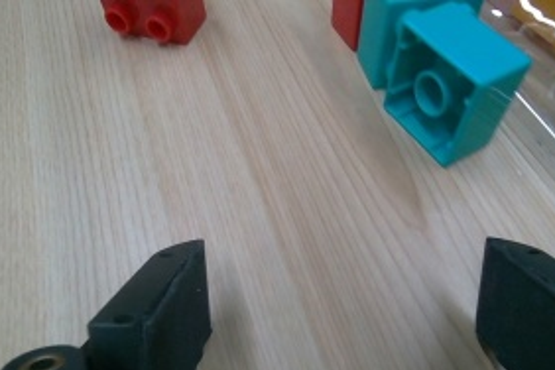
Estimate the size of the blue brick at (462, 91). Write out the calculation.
Physical size ~ 3.8 cm
Opposite edges: (399, 37), (499, 123)
Size in pixels = sqrt((499 - 399)**2 + (123 - 37)**2) = 132 px
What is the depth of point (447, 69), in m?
0.11
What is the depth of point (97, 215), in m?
0.12
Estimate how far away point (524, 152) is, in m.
0.14
